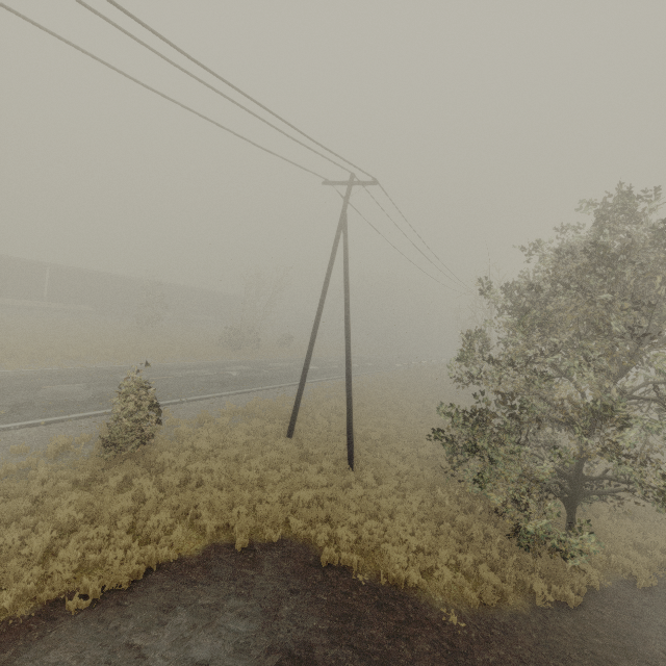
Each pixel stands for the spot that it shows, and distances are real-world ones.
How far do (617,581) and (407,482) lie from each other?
22.5ft

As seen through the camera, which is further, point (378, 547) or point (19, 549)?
point (378, 547)

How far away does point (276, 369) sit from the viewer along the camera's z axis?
28781mm

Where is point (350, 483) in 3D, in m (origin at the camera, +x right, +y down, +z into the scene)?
(0.66, 5.81, 12.88)

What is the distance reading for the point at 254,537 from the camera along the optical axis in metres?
9.38

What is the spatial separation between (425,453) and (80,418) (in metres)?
15.4

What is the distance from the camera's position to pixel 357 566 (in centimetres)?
902

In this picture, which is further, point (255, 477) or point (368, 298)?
point (368, 298)

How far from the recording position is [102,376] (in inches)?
743

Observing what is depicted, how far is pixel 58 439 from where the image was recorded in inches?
436

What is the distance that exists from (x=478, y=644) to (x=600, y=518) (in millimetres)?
9485

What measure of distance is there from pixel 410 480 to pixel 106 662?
10.5 meters

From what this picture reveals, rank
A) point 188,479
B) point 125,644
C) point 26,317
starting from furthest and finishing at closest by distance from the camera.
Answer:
point 26,317, point 188,479, point 125,644

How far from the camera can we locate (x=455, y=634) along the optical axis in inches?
299

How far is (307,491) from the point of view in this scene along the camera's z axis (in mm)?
10992

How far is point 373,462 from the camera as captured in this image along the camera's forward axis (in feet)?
48.3

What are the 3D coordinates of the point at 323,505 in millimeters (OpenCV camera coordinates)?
(-337, 5871, 11352)

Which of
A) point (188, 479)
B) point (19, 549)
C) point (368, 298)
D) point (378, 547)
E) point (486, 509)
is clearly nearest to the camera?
point (19, 549)

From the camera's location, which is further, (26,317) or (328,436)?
(26,317)
